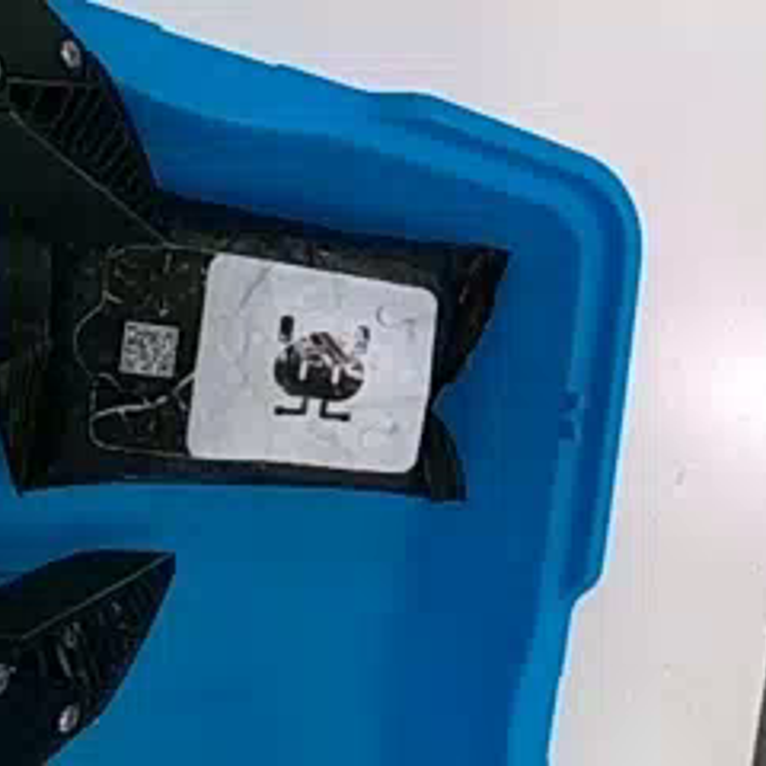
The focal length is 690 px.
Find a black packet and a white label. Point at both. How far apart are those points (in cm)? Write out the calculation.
Black packet: pixel (100, 304), depth ≈ 18.0 cm
White label: pixel (311, 387), depth ≈ 19.9 cm
Offset across the image ≈ 5.7 cm
Depth offset = 19.9 - 18.0 = 1.9 cm
Straight-line distance = sqrt(offset across the image^2 + depth offset^2) = sqrt(5.7^2 + 1.9^2) = 6.0 cm
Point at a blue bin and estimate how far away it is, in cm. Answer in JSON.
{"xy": [355, 646], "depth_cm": 24.6}
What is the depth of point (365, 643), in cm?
24.8
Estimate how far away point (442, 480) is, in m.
0.23
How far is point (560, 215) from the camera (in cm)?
19.6
